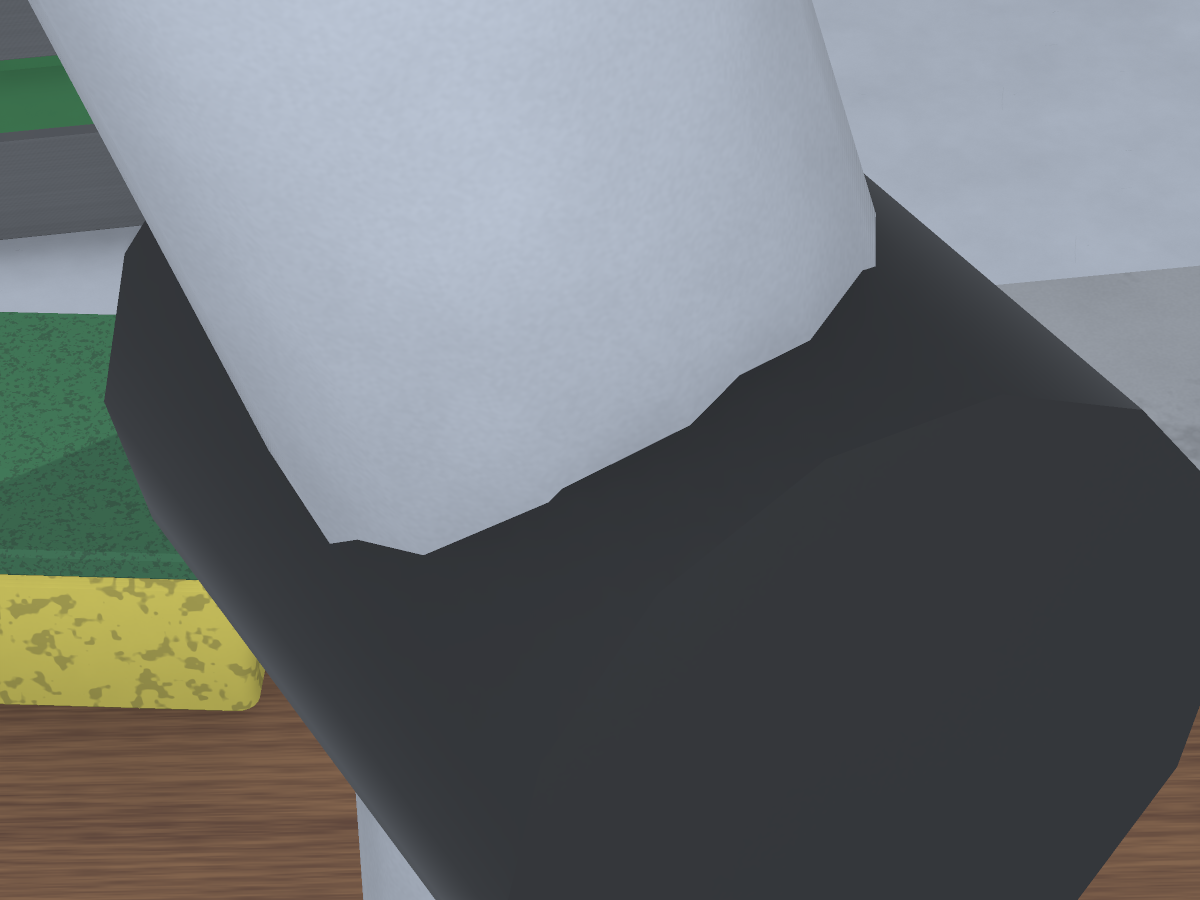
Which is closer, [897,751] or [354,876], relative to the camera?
[897,751]

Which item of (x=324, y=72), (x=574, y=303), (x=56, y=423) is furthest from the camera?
(x=56, y=423)

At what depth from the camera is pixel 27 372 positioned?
1.980 feet

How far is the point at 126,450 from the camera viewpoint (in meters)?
0.373

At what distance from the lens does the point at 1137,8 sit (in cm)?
215.2

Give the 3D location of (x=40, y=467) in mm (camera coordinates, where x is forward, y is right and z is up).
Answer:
(581, -103, -3)

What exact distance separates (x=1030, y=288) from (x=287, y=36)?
1.472 feet

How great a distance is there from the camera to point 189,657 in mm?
575

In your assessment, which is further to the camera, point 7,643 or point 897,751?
point 7,643

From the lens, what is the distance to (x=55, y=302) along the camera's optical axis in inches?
74.25

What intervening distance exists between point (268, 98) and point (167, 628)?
31.5 centimetres

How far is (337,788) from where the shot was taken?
1.869 ft

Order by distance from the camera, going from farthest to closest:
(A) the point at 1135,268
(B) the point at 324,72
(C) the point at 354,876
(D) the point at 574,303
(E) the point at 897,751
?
(A) the point at 1135,268 → (C) the point at 354,876 → (E) the point at 897,751 → (D) the point at 574,303 → (B) the point at 324,72

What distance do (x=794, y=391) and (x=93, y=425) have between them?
312 mm

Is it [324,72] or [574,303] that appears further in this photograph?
[574,303]

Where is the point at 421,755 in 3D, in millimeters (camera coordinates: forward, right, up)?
(314, -18, -30)

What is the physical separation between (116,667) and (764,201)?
1.017 feet

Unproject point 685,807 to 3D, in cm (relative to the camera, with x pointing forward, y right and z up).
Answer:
(30.9, 0.8, -3.5)

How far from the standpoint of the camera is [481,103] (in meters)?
0.268

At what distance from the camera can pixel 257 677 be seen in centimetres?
58.2

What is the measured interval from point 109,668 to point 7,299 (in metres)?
1.344

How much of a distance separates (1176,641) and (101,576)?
0.895 ft

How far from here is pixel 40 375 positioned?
60.3 cm
